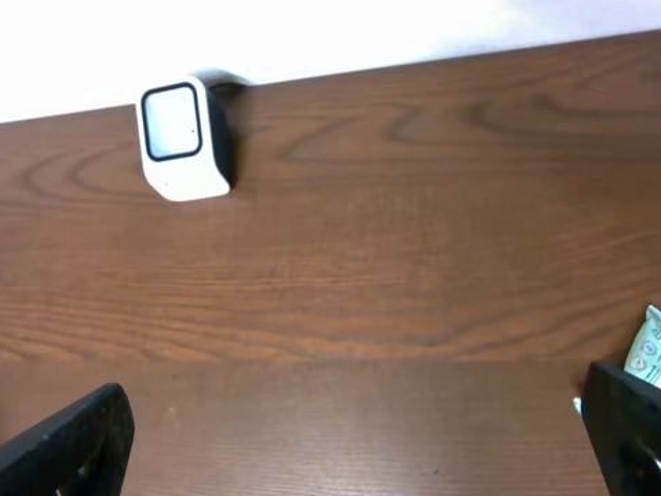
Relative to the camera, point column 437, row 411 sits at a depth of 0.43m.
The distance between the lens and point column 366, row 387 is 0.45m.
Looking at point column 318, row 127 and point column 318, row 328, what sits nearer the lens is point column 318, row 328.
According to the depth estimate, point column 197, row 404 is 0.49m from the camera.
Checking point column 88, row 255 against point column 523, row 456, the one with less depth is point column 523, row 456.
